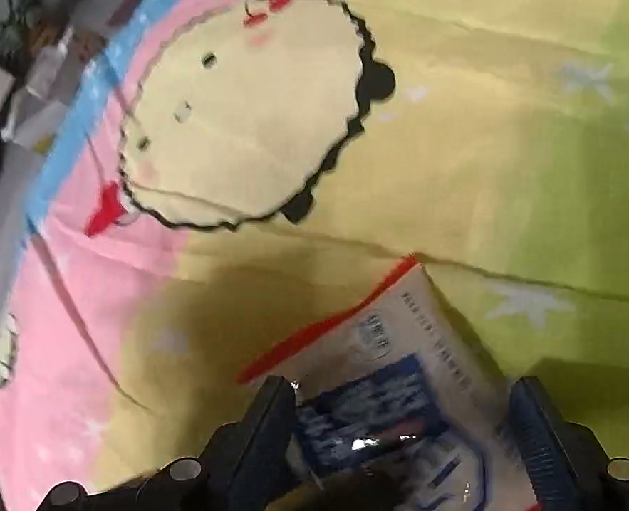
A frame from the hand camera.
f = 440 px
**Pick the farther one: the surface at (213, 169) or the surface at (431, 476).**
The surface at (213, 169)

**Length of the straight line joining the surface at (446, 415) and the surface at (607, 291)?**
0.059 m

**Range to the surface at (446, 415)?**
0.110 m

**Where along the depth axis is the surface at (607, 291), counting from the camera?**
0.105 m

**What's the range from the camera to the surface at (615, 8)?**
0.119 m

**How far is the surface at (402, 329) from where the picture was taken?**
0.122 m

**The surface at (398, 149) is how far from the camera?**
0.149 m

